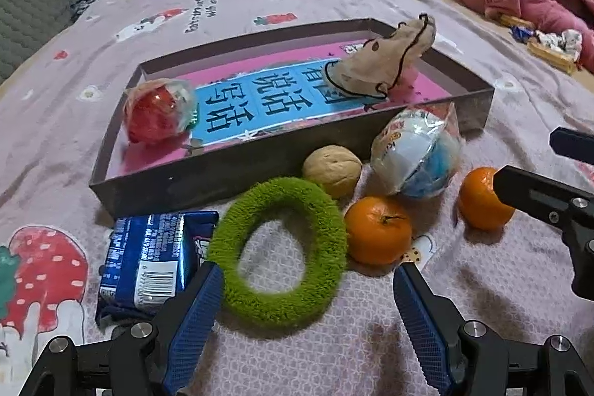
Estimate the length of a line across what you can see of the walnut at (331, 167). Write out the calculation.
Actual span ≈ 3.2 cm
Opposite edges: (311, 153), (356, 186)
Span in the image = √((356 − 311)² + (186 − 153)²) = 56 px
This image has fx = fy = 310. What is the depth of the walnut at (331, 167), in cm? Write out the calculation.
Distance from the camera = focal length × actual span ÷ span in the image = 310 × 3.2 ÷ 56 = 17.7 cm
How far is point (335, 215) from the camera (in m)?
0.16
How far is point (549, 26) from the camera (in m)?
0.43
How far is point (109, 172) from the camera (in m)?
0.18
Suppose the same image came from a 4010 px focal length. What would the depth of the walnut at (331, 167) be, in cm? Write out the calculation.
Distance from the camera = focal length × actual span ÷ span in the image = 4010 × 3.2 ÷ 56 = 229.1 cm
